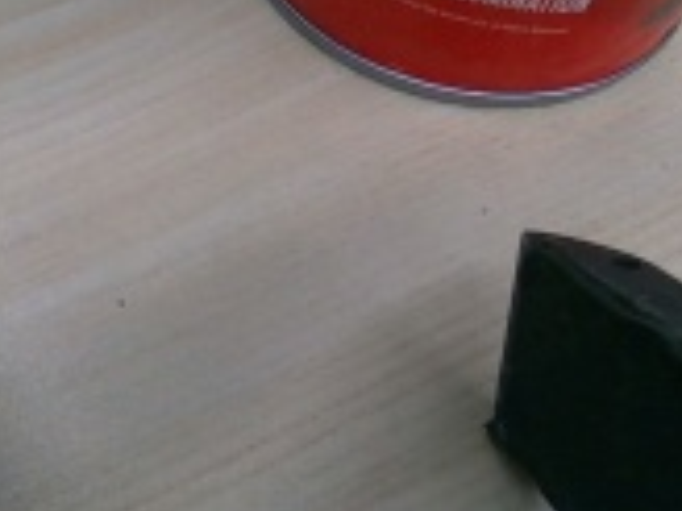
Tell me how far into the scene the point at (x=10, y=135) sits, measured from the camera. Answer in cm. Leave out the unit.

11.6

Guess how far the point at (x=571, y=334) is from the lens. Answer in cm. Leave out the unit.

8.6

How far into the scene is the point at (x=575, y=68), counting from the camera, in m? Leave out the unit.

0.131

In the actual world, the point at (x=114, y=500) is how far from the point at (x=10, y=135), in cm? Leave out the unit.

5.2

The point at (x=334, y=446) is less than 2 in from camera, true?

Nope

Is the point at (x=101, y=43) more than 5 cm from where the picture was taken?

Yep

